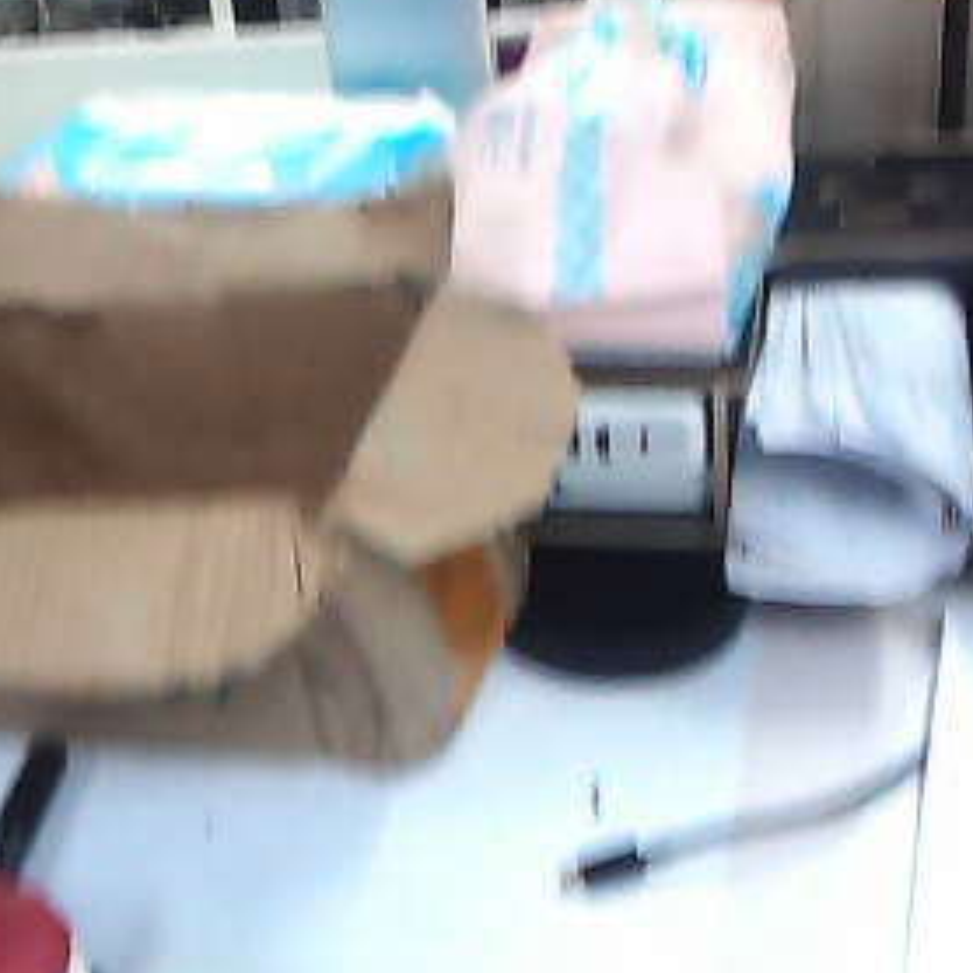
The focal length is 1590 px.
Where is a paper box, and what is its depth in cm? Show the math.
Pixel: (194, 474)
Opposite edges: (122, 734), (167, 211)
Apparent span = sqrt((167 - 122)^2 + (734 - 211)^2) = 525 px
Real span: about 18.9 cm
Distance from the camera = focal length * real span / apparent span = 1590 * 18.9 / 525 = 57.2 cm
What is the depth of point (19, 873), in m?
0.53
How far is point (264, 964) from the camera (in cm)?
48.6
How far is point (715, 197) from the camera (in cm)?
53.8
